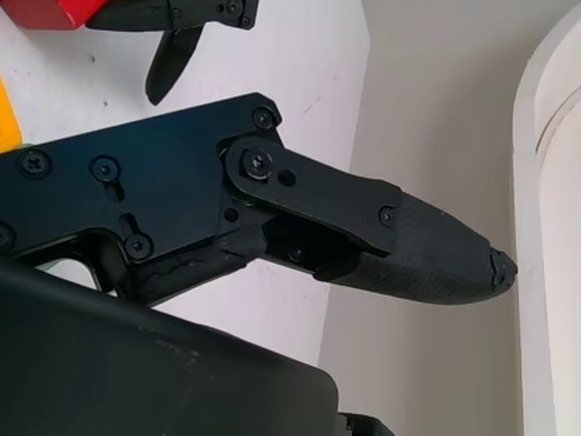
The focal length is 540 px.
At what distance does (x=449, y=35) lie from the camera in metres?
1.174

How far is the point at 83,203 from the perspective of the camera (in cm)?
7.5

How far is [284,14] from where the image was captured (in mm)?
603

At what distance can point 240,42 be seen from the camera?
1.639 feet

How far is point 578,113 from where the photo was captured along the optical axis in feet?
3.603

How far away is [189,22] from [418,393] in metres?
0.681

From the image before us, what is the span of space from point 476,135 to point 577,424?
53.2 cm

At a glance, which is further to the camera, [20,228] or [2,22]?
[2,22]

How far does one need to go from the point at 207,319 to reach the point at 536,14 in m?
1.066

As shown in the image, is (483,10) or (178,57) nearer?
(178,57)

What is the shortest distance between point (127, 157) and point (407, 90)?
3.581 ft

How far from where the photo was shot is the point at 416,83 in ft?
3.664

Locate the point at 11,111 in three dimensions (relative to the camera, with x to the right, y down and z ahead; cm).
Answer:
(-10.5, -4.0, 20.6)

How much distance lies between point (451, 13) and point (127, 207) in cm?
126.9

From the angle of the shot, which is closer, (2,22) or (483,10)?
(2,22)

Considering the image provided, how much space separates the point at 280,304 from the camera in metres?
0.604

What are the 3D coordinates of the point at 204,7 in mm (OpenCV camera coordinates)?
(-44, -109, 286)

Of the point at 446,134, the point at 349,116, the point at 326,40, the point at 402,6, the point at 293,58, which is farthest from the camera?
the point at 402,6

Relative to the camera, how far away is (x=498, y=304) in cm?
85.3

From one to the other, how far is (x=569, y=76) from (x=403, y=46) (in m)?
0.342

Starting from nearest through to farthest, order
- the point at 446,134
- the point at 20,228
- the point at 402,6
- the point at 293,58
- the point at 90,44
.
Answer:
1. the point at 20,228
2. the point at 90,44
3. the point at 293,58
4. the point at 446,134
5. the point at 402,6

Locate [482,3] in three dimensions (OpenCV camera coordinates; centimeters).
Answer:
(42.4, -47.4, 120.8)

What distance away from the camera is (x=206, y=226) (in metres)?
0.084
